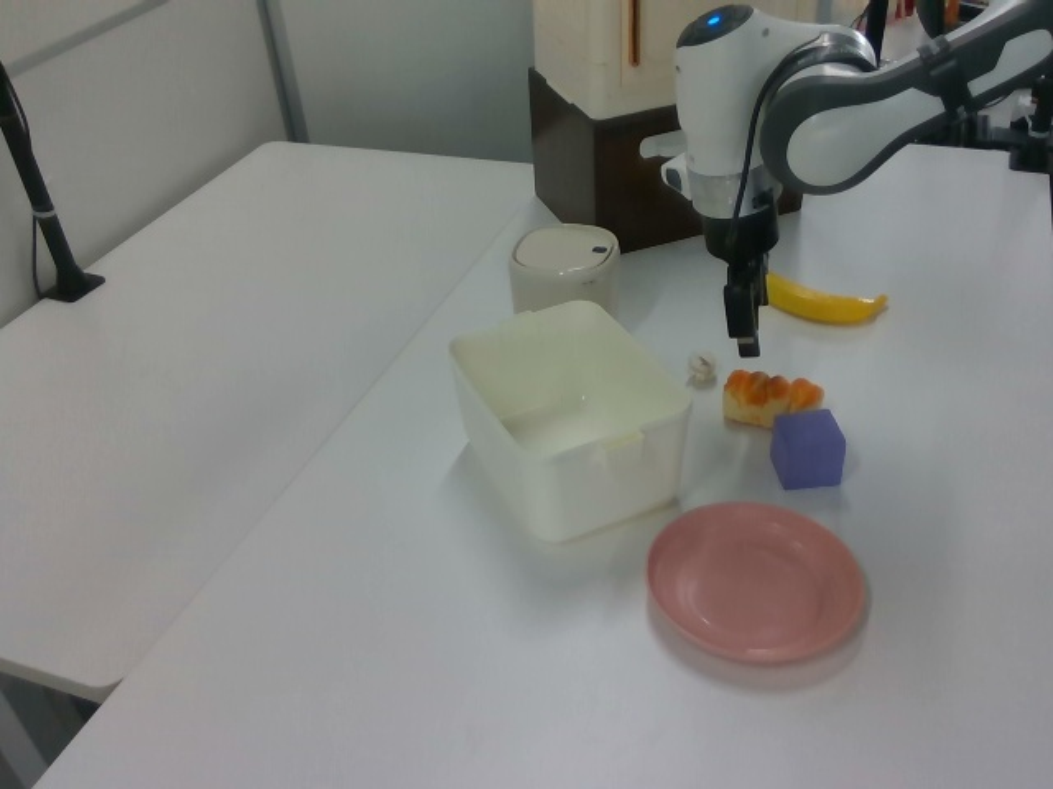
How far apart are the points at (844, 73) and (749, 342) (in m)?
0.310
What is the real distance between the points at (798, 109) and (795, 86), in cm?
2.9
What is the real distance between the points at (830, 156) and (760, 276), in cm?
22.7
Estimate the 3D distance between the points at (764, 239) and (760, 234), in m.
0.007
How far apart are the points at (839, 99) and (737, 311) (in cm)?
26.0
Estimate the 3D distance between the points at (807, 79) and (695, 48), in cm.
10.6
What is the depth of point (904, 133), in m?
0.809
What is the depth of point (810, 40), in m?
0.873
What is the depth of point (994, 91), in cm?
78.5
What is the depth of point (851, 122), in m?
0.800
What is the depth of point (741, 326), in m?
1.027
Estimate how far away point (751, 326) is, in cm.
101.3
